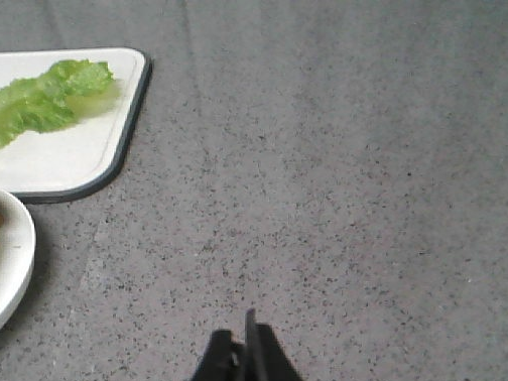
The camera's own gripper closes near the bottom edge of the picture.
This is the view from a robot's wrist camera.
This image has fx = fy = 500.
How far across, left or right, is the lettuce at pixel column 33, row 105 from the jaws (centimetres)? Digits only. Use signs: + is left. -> +18.6
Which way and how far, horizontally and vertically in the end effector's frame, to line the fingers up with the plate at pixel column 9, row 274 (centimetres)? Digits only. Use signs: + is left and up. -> [+15.3, -7.3]
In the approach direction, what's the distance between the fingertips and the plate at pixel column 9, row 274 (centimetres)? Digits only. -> 20.0
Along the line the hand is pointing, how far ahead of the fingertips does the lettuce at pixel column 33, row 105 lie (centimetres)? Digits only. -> 36.3
